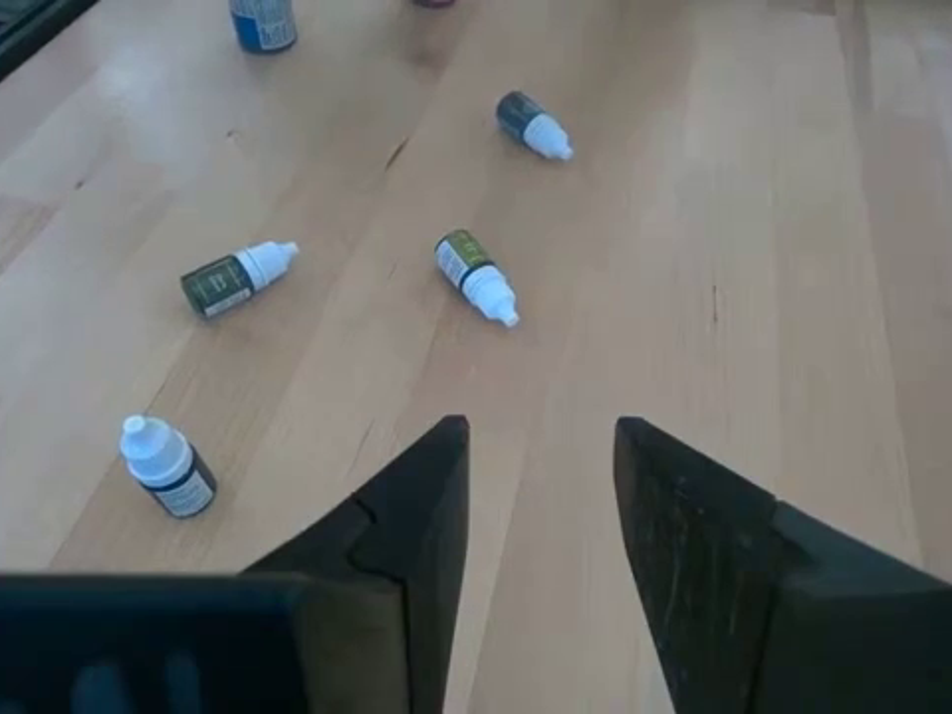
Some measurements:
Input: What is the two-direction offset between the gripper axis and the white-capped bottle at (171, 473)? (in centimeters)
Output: It's 10.3 cm left and 4.5 cm down.
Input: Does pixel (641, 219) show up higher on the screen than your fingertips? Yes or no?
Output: Yes.
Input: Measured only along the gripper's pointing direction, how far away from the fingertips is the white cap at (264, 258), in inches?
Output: Looks like 6.5 in.
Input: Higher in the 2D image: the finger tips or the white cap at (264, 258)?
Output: In the 2D image, the white cap at (264, 258) appears higher than the finger tips.
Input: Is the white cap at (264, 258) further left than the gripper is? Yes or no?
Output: Yes
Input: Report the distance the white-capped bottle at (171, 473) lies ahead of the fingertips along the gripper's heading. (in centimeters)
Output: About 7.2 cm along the axis.
